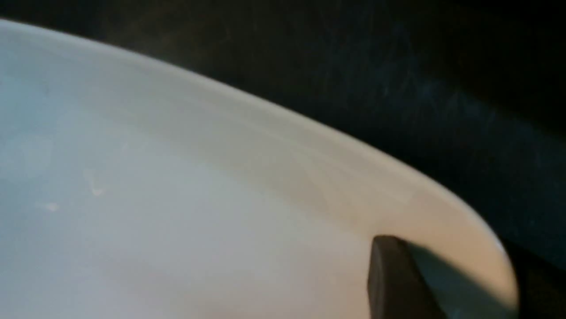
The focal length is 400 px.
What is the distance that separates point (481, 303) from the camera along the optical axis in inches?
4.04

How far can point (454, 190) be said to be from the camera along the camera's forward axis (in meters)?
0.112

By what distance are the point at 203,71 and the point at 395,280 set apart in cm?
8.7

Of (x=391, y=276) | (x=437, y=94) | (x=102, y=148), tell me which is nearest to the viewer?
(x=391, y=276)

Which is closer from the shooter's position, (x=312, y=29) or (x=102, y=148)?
(x=312, y=29)

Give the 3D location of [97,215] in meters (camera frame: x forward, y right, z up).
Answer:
(0.150, -0.072, -0.018)

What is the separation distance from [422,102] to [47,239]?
148 mm

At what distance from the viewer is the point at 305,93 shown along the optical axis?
123mm

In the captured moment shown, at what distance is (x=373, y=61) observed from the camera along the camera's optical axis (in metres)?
0.116

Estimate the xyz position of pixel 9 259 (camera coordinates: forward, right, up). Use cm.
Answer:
(16.5, -11.6, -3.8)

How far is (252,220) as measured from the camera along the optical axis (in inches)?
5.12

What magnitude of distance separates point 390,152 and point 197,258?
74mm

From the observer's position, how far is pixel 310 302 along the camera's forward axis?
0.128 metres

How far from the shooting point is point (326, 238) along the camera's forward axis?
0.123 m

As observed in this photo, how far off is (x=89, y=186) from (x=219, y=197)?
0.053 m

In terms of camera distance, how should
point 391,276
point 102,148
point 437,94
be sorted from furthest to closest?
point 102,148 > point 437,94 > point 391,276

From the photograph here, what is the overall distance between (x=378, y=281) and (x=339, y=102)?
54 millimetres

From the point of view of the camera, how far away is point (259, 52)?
0.126 m

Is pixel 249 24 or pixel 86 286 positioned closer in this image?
pixel 249 24

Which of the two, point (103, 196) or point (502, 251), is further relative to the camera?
point (103, 196)

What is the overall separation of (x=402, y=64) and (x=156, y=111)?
0.081 m

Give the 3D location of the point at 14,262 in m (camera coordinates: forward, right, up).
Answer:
(0.164, -0.113, -0.039)

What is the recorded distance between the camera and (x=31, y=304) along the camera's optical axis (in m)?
0.166
